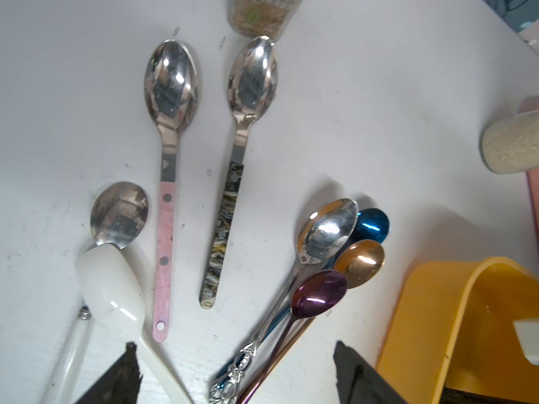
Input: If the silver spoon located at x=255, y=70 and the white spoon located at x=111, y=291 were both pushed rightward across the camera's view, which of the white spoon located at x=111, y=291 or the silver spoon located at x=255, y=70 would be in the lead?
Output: the silver spoon
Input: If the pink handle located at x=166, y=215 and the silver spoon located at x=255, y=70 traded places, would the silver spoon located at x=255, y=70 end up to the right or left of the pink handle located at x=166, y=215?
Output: left
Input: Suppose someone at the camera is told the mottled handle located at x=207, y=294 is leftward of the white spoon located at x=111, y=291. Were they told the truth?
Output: no
